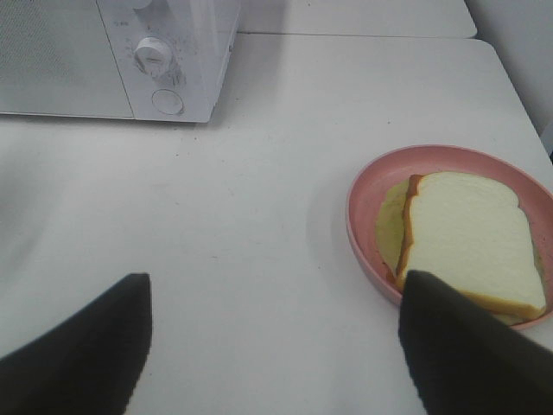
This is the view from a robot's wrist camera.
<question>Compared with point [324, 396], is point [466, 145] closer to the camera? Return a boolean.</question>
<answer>False</answer>
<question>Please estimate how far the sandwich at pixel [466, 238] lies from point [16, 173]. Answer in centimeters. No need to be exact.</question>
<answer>48 cm</answer>
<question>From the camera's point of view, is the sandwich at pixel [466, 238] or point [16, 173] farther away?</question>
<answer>Point [16, 173]</answer>
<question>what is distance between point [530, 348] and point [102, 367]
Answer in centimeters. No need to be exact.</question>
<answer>8 cm</answer>
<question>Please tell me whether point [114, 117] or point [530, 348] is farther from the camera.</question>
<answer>Point [114, 117]</answer>
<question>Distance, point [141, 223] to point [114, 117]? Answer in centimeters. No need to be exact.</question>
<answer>16 cm</answer>
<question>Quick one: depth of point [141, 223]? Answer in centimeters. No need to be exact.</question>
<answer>45 cm</answer>
